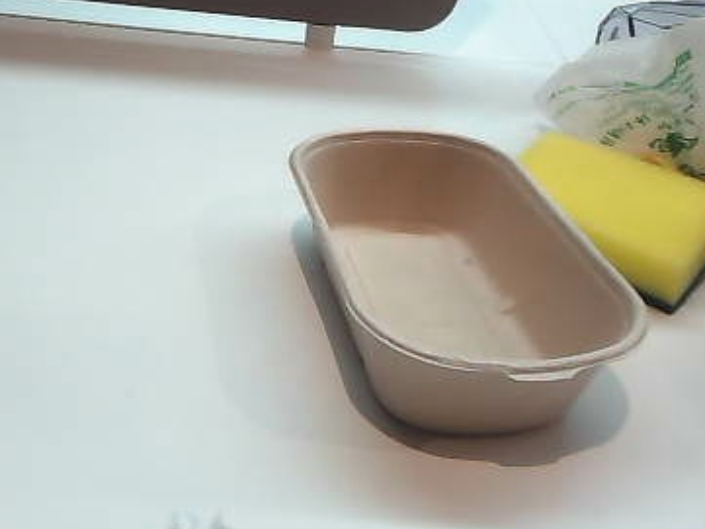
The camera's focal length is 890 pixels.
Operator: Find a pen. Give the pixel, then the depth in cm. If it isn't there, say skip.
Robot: skip
Operator: Point to the yellow sponge, then give the depth in cm. If it isn't there, say skip.
Robot: [629, 211], 44.7 cm
Operator: Give the pixel coordinates of a crumpled plastic bag. If it isn't there, say skip.
Robot: [674, 84]
Operator: Give the pixel coordinates of the tray. If it isn't there, say skip.
Robot: [461, 280]
